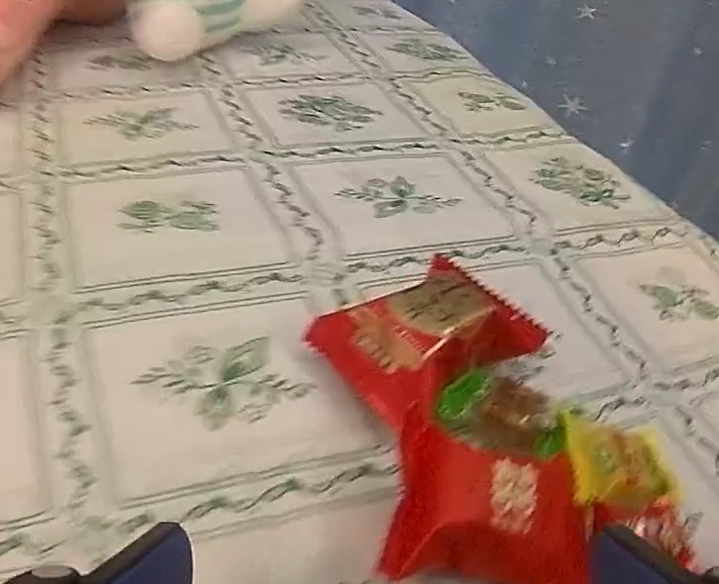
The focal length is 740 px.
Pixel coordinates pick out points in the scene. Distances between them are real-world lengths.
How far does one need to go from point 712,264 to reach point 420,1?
492 mm

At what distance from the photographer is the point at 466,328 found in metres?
0.23

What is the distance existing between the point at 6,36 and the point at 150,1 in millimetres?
84

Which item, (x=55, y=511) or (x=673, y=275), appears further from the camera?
(x=673, y=275)

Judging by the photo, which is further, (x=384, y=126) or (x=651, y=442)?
(x=384, y=126)

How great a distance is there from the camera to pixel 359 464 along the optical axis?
21.4 centimetres

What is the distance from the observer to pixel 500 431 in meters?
0.22

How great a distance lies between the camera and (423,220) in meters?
0.32

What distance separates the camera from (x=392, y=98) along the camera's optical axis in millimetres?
415

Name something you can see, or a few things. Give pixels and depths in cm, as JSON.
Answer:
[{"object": "bench", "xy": [175, 244], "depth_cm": 27.9}]

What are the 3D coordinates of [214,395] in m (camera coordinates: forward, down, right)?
(0.226, 0.032, -0.045)

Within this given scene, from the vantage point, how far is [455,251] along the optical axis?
0.30 metres

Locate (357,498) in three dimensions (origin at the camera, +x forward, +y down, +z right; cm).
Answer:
(20.5, 5.8, -0.1)

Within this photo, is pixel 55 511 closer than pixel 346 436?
Yes

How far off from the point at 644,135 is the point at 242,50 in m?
0.56

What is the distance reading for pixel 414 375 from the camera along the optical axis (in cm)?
21.8

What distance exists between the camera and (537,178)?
365 millimetres

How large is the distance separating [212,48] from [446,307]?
0.933ft
